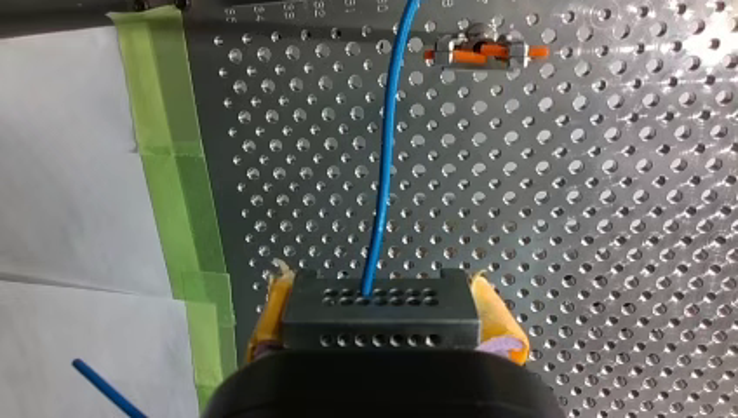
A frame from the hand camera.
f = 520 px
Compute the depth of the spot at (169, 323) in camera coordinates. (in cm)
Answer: roughly 43.8 centimeters
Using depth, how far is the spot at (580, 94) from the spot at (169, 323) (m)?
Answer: roughly 0.356 meters
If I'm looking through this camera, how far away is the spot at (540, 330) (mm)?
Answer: roughly 382 millimeters
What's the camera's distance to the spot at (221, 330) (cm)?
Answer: roughly 42.9 centimeters
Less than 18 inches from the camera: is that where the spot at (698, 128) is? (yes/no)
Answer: yes
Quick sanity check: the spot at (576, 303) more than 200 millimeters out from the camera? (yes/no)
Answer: yes
